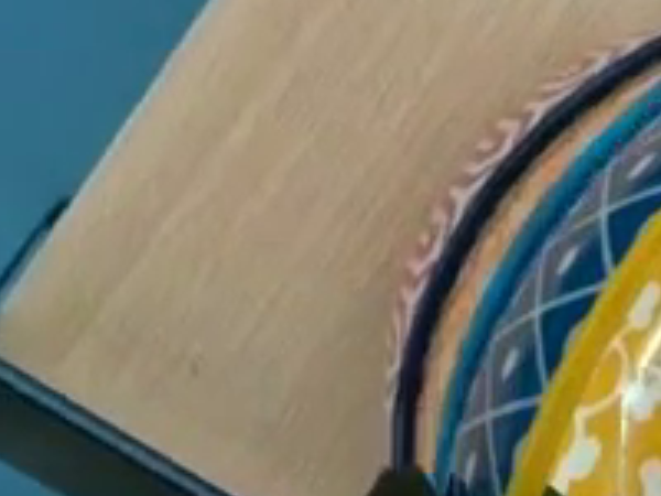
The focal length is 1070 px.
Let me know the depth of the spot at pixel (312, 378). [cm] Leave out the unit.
19.6
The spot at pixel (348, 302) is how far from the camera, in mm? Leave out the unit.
196
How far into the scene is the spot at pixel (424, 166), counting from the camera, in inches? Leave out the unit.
7.8
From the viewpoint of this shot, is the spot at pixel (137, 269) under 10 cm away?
no
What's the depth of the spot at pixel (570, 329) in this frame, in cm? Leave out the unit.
8.6
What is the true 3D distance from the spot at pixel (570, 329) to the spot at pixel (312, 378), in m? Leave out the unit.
0.114
